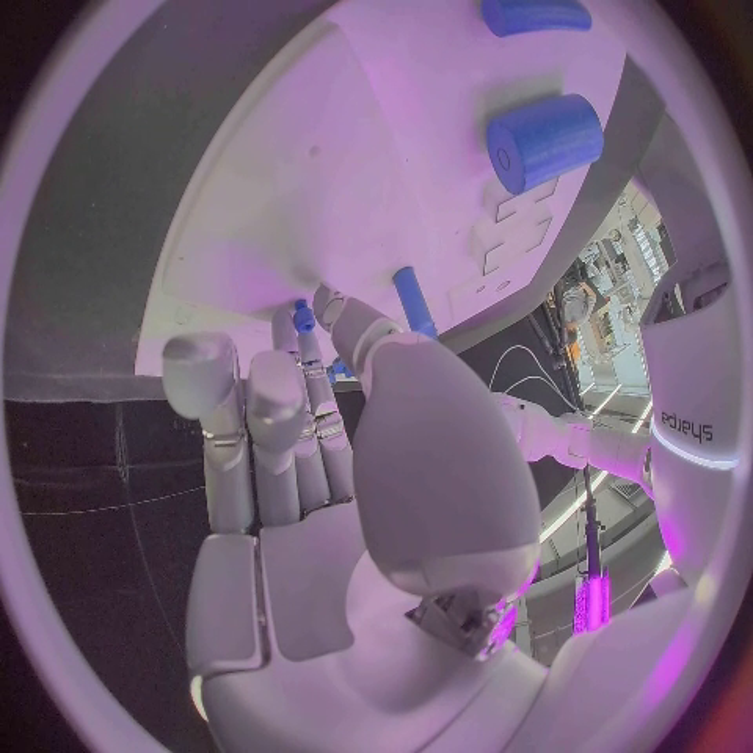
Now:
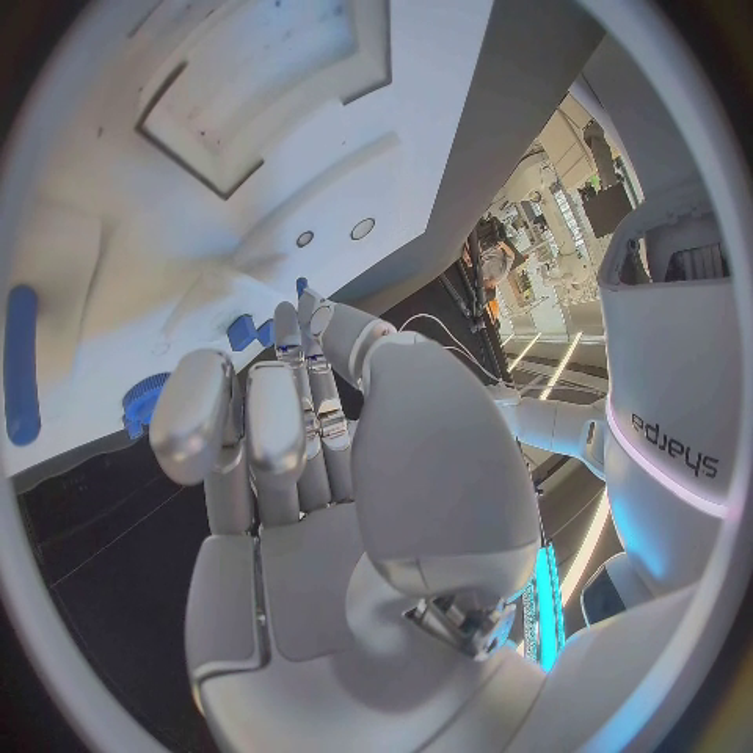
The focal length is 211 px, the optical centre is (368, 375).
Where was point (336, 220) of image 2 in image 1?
[493, 279]
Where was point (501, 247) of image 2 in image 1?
[582, 287]
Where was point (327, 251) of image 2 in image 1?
[481, 293]
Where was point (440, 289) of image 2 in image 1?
[527, 327]
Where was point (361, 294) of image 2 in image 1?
[476, 323]
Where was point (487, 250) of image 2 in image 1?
[568, 290]
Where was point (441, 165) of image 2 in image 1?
[544, 250]
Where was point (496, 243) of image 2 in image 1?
[578, 284]
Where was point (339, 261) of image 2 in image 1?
[482, 299]
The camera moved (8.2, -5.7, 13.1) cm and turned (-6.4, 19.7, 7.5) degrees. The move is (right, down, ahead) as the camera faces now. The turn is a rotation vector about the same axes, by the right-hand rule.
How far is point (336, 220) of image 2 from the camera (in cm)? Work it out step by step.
Match in image 1: (493, 279)
Lens distortion: too large to triangulate
Estimated depth ≈ 13.0 cm
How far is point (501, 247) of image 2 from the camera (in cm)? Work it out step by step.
Match in image 1: (582, 287)
Lens distortion: too large to triangulate
Estimated depth ≈ 222.7 cm
